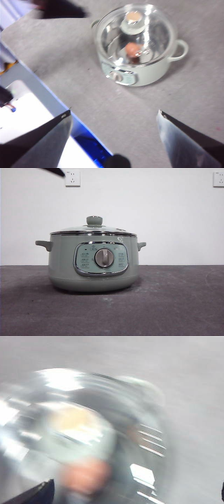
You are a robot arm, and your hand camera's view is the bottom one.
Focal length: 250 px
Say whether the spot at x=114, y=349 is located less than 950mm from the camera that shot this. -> Yes
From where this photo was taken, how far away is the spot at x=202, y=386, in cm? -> Approximately 58.9cm.
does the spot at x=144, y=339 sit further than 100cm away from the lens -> No
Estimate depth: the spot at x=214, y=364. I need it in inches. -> About 25.5in.
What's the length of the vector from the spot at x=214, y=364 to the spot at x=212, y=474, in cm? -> The distance is about 32.2cm.
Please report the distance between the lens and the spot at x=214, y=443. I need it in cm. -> I'd say 50.1cm.
